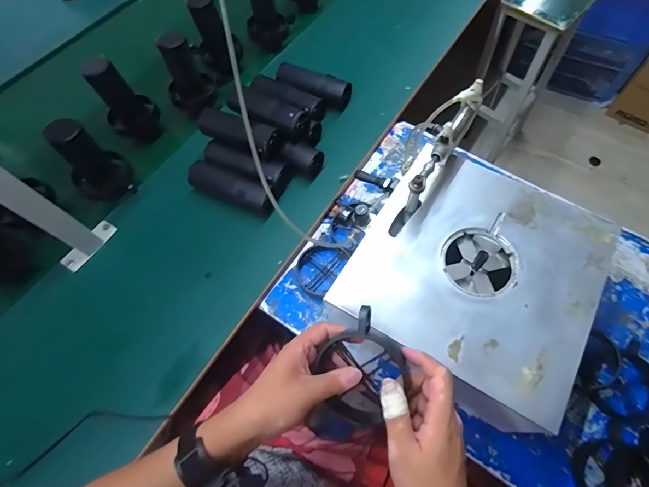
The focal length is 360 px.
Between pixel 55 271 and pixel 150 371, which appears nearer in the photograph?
pixel 150 371

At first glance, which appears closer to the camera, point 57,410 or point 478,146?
point 57,410

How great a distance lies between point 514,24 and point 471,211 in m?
1.27

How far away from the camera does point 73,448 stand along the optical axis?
0.56 m

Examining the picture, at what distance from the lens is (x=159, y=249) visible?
26.52 inches

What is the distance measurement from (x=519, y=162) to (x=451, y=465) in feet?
5.69

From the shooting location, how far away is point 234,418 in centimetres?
36.0

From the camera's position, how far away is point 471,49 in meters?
1.24

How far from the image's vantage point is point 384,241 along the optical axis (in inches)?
19.63

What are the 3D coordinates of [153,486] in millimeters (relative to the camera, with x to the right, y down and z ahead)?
(-165, 237, 370)

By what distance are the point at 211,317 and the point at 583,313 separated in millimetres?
544

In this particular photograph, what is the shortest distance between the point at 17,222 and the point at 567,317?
2.978 ft

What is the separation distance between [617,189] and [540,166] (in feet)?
1.08

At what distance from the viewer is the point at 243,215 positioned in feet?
2.25

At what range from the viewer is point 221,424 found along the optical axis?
36.2cm

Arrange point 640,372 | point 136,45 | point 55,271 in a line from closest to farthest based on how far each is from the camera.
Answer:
point 640,372 < point 55,271 < point 136,45

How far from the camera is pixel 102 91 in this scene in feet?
2.37

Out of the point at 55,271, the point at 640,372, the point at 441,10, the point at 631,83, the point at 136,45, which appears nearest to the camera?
the point at 640,372

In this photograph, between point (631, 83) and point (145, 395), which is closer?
point (145, 395)

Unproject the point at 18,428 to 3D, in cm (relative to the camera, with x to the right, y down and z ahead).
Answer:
(-44.2, 26.9, 56.9)

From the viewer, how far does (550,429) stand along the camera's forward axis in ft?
1.22

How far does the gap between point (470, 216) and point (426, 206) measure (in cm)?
6.4

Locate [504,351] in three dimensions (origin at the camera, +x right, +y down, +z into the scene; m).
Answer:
(0.215, 0.128, 0.415)
